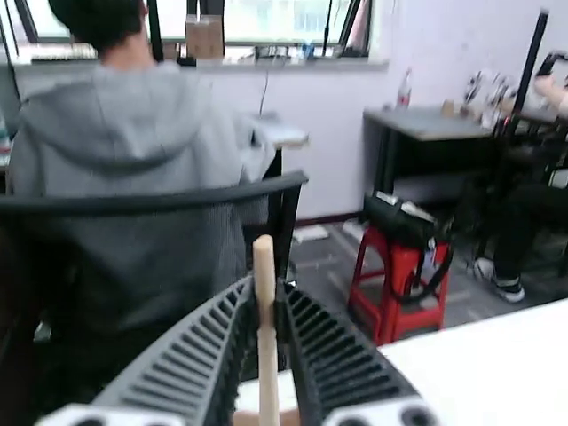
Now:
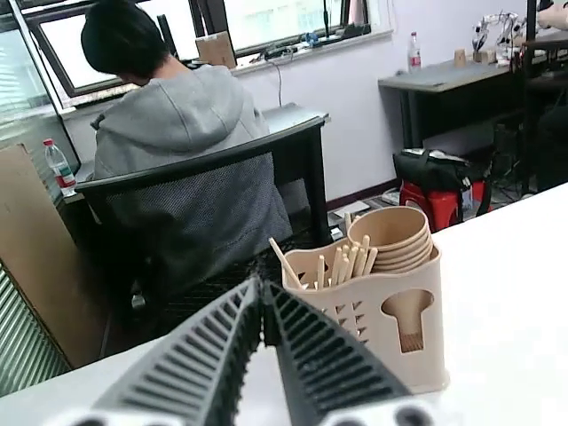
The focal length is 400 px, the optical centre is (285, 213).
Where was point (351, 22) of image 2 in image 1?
[350, 43]
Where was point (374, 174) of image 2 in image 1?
[341, 200]
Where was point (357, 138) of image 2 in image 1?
[331, 162]
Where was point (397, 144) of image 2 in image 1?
[369, 177]
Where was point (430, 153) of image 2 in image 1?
[402, 206]
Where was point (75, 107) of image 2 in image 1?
[31, 61]
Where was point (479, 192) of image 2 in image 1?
[441, 255]
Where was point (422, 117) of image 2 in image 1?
[398, 157]
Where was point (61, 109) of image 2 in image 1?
[15, 58]
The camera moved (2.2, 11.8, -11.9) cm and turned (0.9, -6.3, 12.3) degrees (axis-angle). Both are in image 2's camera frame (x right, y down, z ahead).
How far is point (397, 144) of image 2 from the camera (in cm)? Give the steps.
Match in image 1: (369, 177)
Lens distortion: small
Corrected for the turn = (369, 177) rotated by (-0.9, 6.3, -12.3) degrees = (406, 160)
Shift in y = 160 - 144 = 16 px
Pixels from centre = 160 - 213 = -53 px
Depth = (focal length × move down - pixels from centre × move ahead) / shift = (400 × 11.8 - (-53) × (-11.9)) / 16 = (4720 - 630.7) / 16 = 4089.3 / 16 = 255.6 cm
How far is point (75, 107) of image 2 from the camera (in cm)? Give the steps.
Match in image 1: (31, 61)
Lens distortion: small
Corrected for the turn = (31, 61) rotated by (-0.9, 6.3, -12.3) degrees = (66, 126)
Shift in y = 126 - 107 = 19 px
Pixels from centre = 126 - 213 = -87 px
Depth = (focal length × move down - pixels from centre × move ahead) / shift = (400 × 11.8 - (-87) × (-11.9)) / 19 = (4720 - 1035.3) / 19 = 3684.7 / 19 = 193.9 cm
